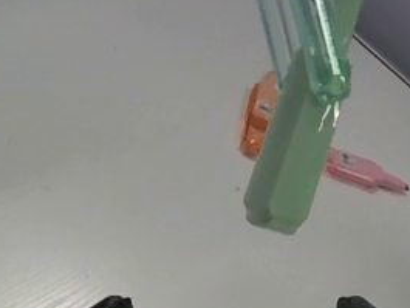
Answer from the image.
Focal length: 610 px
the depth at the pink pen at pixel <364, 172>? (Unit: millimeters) Estimated at 508 mm.
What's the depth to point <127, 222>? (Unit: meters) Roughly 0.396 m from the viewpoint.
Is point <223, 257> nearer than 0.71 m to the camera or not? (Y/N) Y.
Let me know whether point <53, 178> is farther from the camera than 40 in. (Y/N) N.
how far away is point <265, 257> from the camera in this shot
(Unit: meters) About 0.416 m.
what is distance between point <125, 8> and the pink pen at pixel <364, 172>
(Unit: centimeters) Estimated: 25.2 cm.
